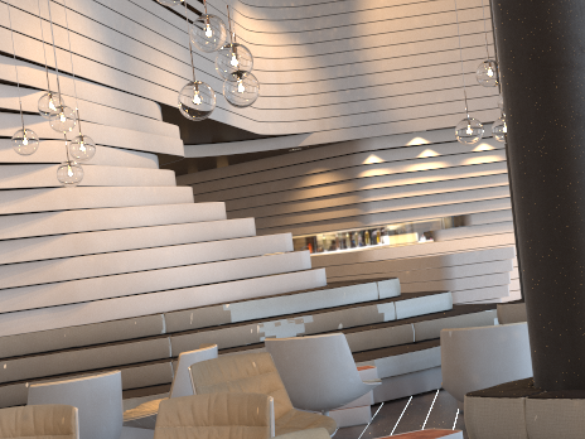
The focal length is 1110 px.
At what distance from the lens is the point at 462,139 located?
6.97 meters

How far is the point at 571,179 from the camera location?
157 inches

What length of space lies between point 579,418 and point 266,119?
12.2 m

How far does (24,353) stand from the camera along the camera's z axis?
820cm

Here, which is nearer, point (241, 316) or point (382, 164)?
point (241, 316)

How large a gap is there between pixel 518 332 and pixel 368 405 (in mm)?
2023

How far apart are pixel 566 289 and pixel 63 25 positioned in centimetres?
576

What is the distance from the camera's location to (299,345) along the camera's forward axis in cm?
685

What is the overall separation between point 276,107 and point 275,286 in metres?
6.57

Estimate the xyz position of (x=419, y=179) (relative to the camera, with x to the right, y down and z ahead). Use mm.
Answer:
(1857, -574, 16983)

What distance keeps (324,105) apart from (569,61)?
1244 cm

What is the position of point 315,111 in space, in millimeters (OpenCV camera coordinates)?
(317, -1535, 16284)

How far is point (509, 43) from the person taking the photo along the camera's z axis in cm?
410

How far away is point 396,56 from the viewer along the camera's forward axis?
644 inches

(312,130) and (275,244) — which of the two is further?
(312,130)

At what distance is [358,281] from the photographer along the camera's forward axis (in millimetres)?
10342

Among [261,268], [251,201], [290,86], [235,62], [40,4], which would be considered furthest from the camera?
[251,201]

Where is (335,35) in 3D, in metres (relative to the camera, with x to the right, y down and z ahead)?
(0.60, -2.60, 16.33)

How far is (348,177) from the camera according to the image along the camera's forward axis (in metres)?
16.8

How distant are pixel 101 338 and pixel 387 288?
287 cm

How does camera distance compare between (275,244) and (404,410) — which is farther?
(275,244)

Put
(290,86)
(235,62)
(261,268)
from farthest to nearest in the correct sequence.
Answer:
(290,86), (261,268), (235,62)

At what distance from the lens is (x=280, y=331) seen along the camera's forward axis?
9173 mm
